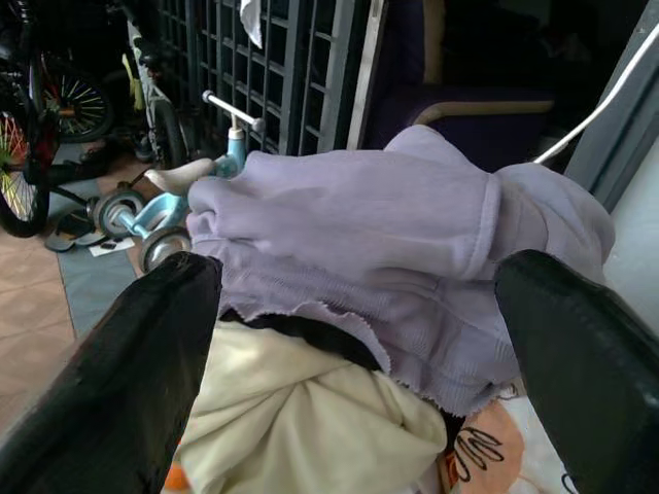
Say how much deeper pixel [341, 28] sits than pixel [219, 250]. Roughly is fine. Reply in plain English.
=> That's about 88 cm.
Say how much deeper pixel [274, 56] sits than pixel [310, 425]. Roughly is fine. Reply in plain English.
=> That's about 113 cm.
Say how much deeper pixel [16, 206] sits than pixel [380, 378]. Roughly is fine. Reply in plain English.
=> That's about 105 cm.
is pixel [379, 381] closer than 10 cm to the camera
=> no
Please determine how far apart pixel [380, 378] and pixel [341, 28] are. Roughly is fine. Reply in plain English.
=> Roughly 109 cm.
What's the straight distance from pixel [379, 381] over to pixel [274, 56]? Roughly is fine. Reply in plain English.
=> roughly 131 cm
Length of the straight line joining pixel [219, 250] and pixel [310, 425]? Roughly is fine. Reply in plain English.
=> Somewhere around 10 cm.
